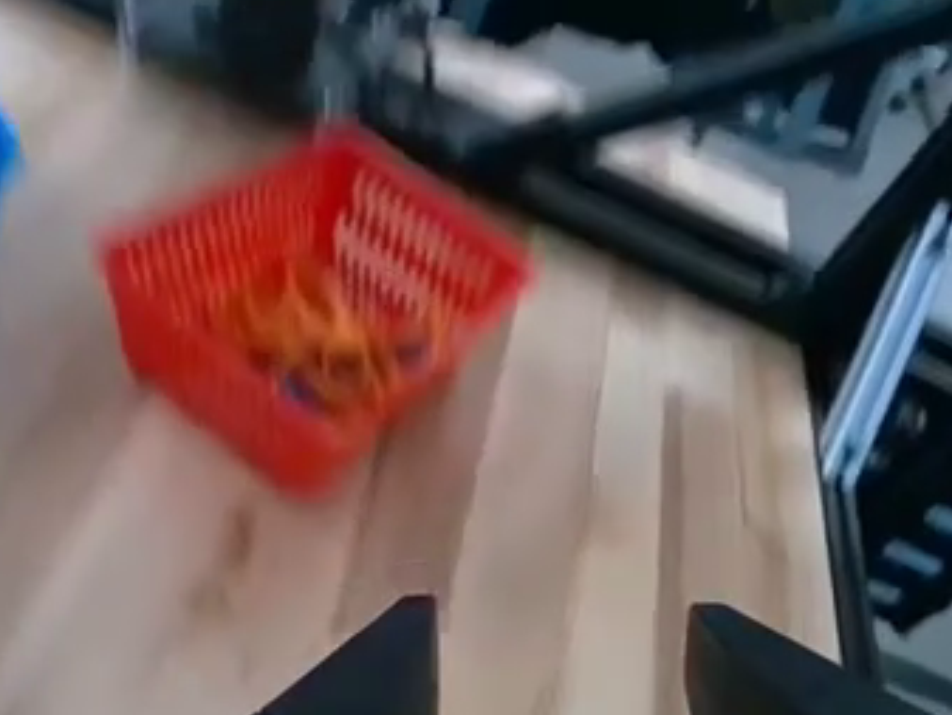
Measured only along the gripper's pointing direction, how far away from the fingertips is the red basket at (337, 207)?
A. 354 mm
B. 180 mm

A.

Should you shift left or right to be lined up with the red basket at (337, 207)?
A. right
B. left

B.

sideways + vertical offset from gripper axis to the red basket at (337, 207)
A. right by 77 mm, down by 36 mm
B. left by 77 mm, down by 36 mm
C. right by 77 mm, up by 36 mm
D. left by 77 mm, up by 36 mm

D.

